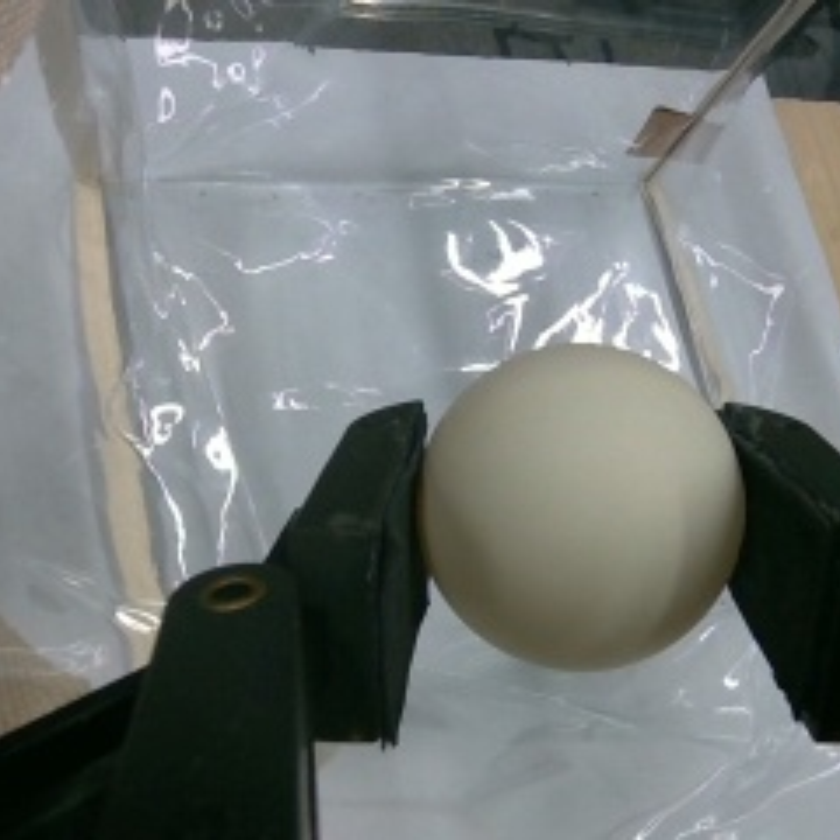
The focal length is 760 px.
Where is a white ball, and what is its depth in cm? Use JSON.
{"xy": [579, 502], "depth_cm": 8.1}
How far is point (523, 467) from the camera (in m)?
0.083
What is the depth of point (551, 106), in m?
0.362
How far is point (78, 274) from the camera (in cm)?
27.0
